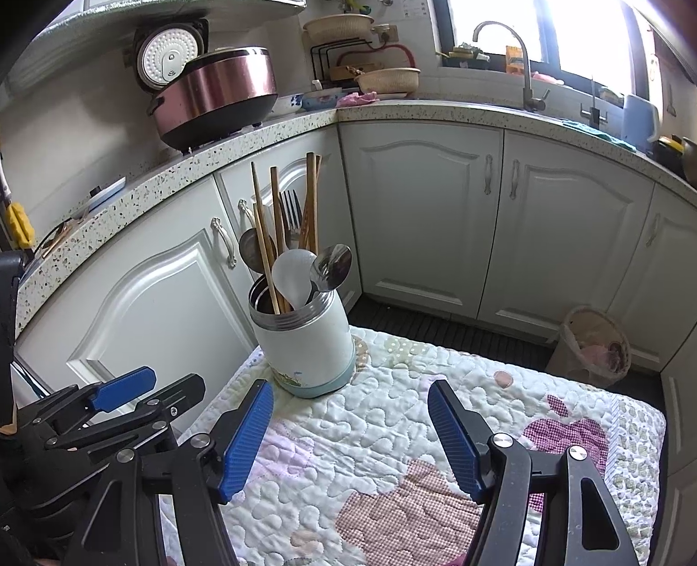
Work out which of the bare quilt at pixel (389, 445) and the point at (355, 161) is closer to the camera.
the bare quilt at pixel (389, 445)
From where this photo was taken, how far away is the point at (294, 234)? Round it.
roughly 28 cm
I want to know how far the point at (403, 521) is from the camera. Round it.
roughly 18 cm
